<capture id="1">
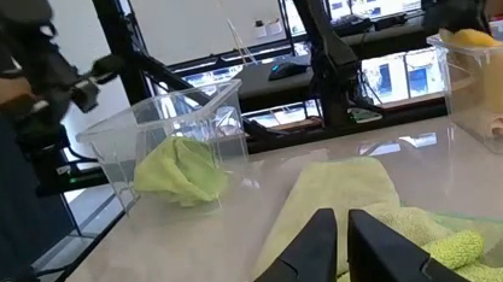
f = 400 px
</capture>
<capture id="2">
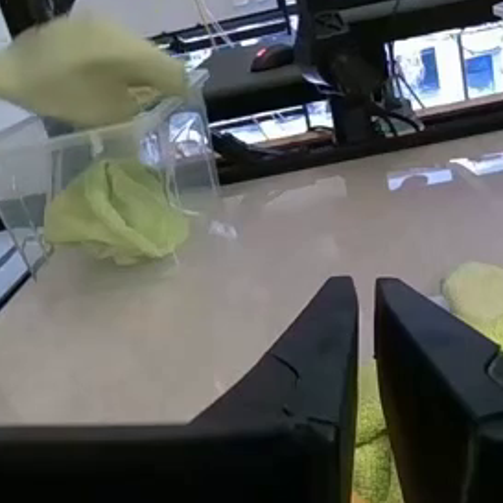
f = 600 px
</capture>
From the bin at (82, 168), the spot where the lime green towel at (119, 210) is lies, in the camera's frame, 2.8 centimetres right, 3.7 centimetres down and 1.2 centimetres forward.
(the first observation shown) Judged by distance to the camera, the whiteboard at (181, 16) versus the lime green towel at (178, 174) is farther.
